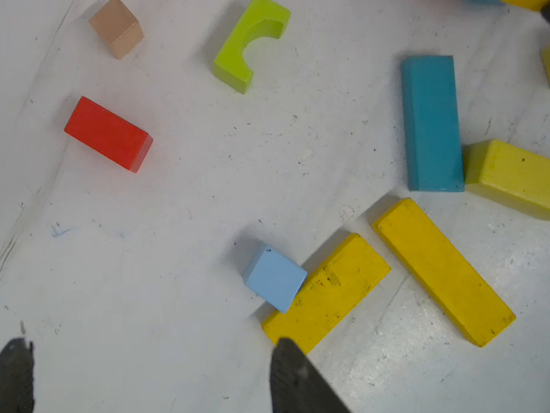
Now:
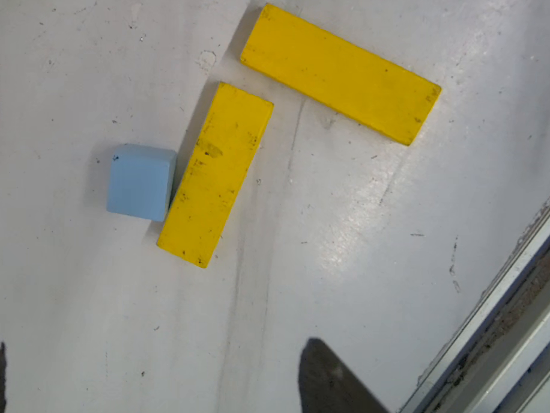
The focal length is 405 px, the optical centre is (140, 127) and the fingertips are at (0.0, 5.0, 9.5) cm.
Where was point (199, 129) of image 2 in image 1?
[328, 258]
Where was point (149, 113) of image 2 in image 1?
[288, 228]
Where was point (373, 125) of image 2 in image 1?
[458, 320]
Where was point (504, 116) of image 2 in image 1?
out of view
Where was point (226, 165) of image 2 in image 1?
[340, 294]
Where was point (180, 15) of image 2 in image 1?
[338, 172]
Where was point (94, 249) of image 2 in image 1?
[203, 308]
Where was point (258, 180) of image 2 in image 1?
[353, 318]
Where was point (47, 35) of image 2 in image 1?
[235, 137]
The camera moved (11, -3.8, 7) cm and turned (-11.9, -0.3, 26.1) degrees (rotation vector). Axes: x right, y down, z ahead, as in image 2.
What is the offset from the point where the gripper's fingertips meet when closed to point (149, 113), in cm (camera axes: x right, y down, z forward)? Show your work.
Same point in image 1: (288, 228)
Lens distortion: small
Without the rotation = (288, 228) rotated by (11.9, 0.3, -26.1) degrees = (299, 70)
Disparity in x = 299 - 149 = 150 px
Pixels from centre = 299 - 140 = 159 px
Depth = (focal length * move right - pixels from centre * move ahead) / disparity = (405 * 11 - 159 * 7) / 150 = (4455 - 1113) / 150 = 3342 / 150 = 22.3 cm
Right of the camera = (x - centre x) * depth / focal length = (149 - 140) * 22.3 / 405 = 0.5 cm
Down from the camera = (y - centre y) * depth / focal length = (113 - 127) * 22.3 / 405 = -0.8 cm
Offset = (right, down, depth) - fingertips = (0.5, -0.8, 22.3) - (0.0, 5.0, 9.5) = (0.5, -5.8, 12.8) cm
Between the fingers? no
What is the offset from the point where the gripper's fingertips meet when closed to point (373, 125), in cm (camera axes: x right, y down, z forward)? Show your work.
Same point in image 1: (458, 320)
Lens distortion: small
Without the rotation = (458, 320) rotated by (11.9, 0.3, -26.1) degrees = (482, 78)
Disparity in x = 482 - 373 = 109 px
Pixels from centre = 482 - 140 = 342 px
Depth = (focal length * move right - pixels from centre * move ahead) / disparity = (405 * 11 - 342 * 7) / 109 = (4455 - 2394) / 109 = 2061 / 109 = 18.9 cm
Right of the camera = (x - centre x) * depth / focal length = (373 - 140) * 18.9 / 405 = 10.9 cm
Down from the camera = (y - centre y) * depth / focal length = (125 - 127) * 18.9 / 405 = -0.1 cm
Offset = (right, down, depth) - fingertips = (10.9, -0.1, 18.9) - (0.0, 5.0, 9.5) = (10.9, -5.1, 9.4) cm
Between the fingers? no
